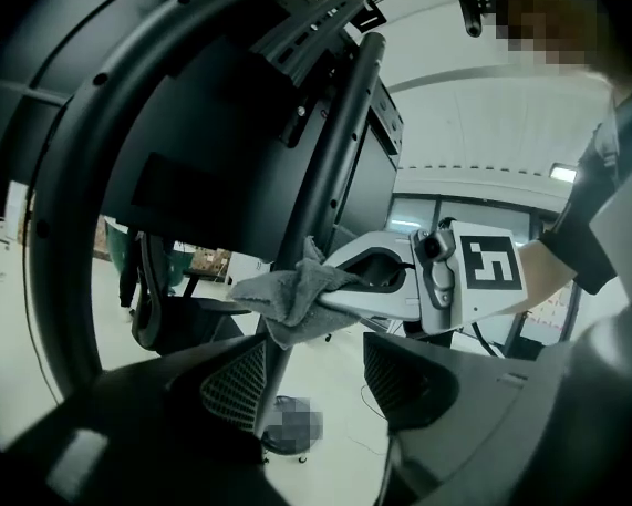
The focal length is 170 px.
Which would the camera see as farther away: the pole at (333, 163) or the cloth at (289, 296)?
The pole
For the log: distance between the pole at (333, 163) and the cloth at (289, 296), in m?
~0.144 meters
Estimate the camera's range to the spot at pixel (311, 106). (in m)
~0.234 meters
